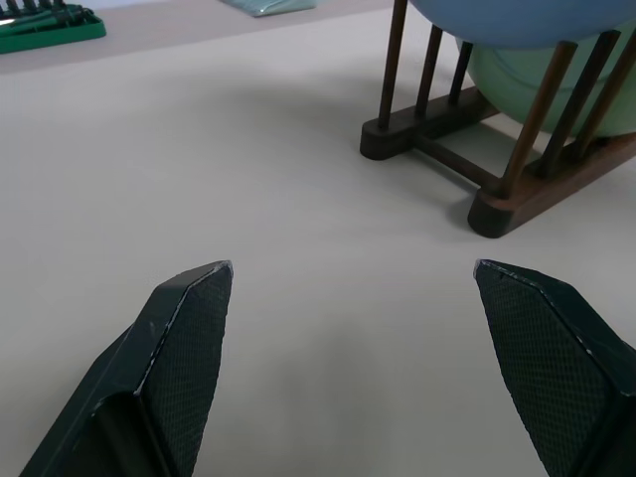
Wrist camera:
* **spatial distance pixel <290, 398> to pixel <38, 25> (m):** 0.473
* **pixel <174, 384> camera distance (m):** 0.065
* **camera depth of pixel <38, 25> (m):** 0.397
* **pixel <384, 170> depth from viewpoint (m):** 0.252
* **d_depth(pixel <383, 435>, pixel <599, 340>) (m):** 0.061
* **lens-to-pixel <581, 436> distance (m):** 0.063
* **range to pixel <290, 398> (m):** 0.130
